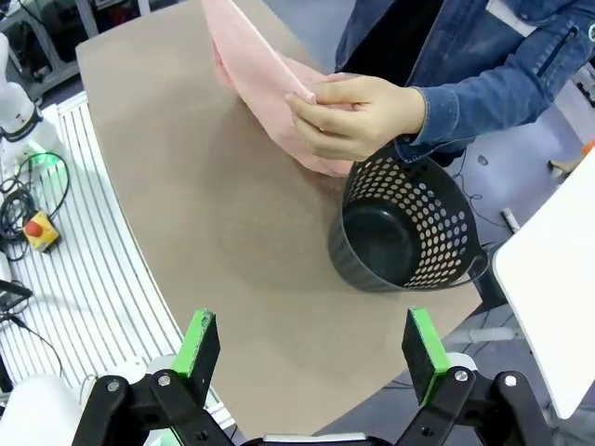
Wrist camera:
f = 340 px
the spot at 231,282 vs the spot at 33,197 nearer camera: The spot at 231,282
the spot at 389,309 depth (from camera): 0.663 metres
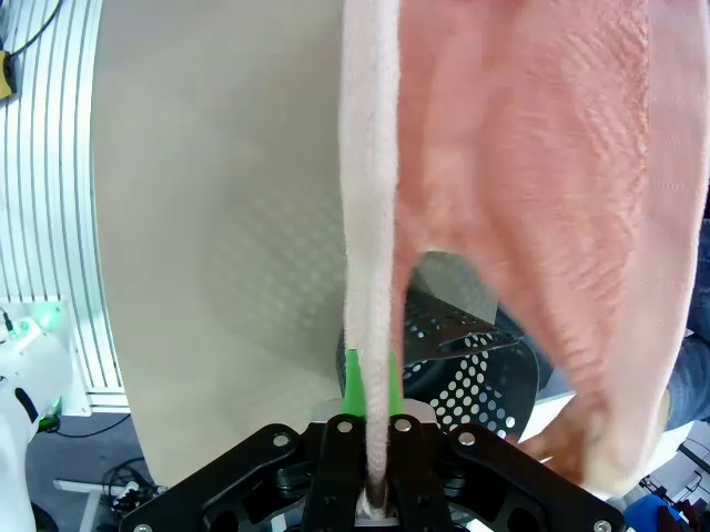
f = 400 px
the spot at 246,235 depth (from camera): 0.498 metres
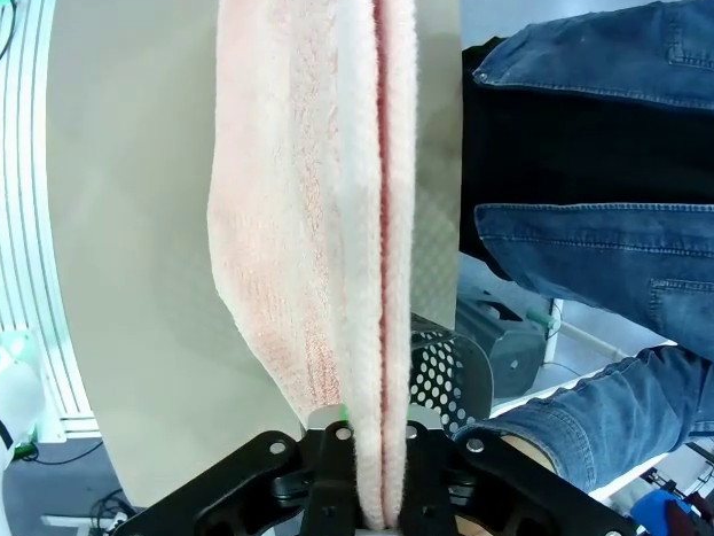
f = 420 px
the spot at 71,312 depth (from camera): 0.473 metres
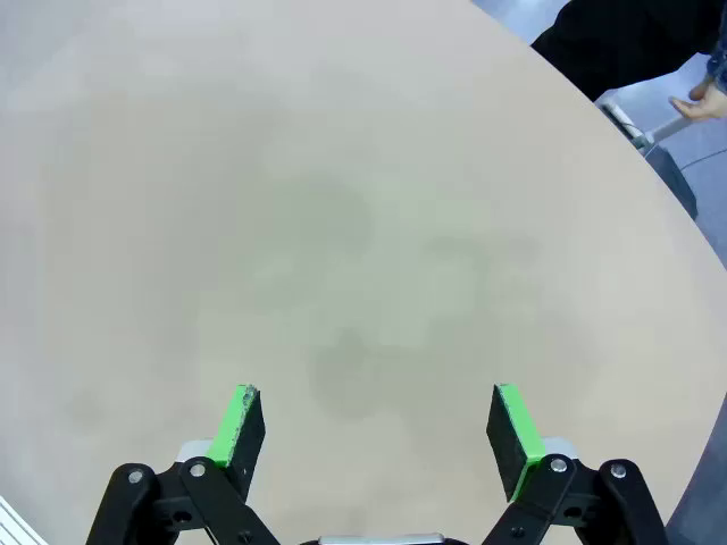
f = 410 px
the spot at 318,390 depth (from camera): 0.249 metres
